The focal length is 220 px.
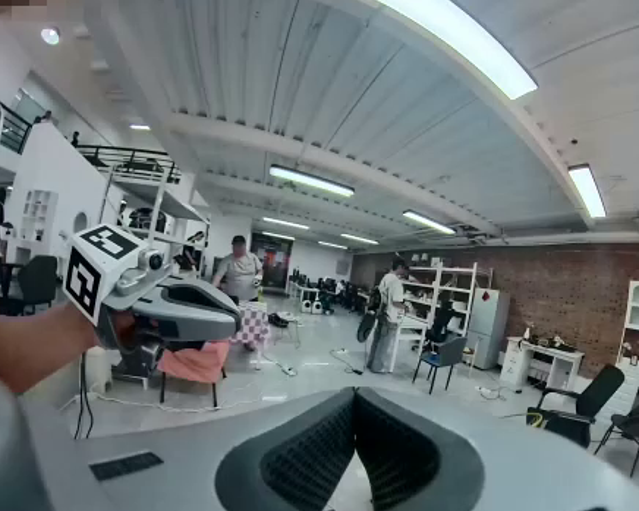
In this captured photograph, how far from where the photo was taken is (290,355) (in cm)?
358.8

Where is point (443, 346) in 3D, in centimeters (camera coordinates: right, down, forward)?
(157.6, 116.2, 241.3)

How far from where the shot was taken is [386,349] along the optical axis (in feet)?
10.410

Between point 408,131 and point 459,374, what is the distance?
4.065 meters

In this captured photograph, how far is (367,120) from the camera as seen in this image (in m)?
2.324

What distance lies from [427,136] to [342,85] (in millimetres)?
1133

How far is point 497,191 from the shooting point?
281.7 centimetres

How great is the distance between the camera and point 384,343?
3.173 meters

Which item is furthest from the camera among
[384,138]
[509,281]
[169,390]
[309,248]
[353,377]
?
[309,248]

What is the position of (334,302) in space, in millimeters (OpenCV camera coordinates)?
(503, 1582, 7340)

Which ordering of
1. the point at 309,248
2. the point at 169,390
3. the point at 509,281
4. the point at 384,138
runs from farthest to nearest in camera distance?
the point at 309,248
the point at 509,281
the point at 384,138
the point at 169,390

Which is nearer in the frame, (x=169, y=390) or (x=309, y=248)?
(x=169, y=390)

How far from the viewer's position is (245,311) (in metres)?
2.846

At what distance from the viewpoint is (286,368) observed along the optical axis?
2.999 metres

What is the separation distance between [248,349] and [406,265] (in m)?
2.983

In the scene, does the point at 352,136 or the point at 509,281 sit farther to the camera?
the point at 509,281

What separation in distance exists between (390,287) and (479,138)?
2.278m

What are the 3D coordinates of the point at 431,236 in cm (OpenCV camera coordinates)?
(296.4, -55.6, 543.3)

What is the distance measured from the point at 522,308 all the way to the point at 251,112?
229.88 inches

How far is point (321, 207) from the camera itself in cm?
569.1

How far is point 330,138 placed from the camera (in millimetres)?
2848

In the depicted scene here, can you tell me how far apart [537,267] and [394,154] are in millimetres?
3721

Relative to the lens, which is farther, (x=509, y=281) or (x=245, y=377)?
(x=509, y=281)
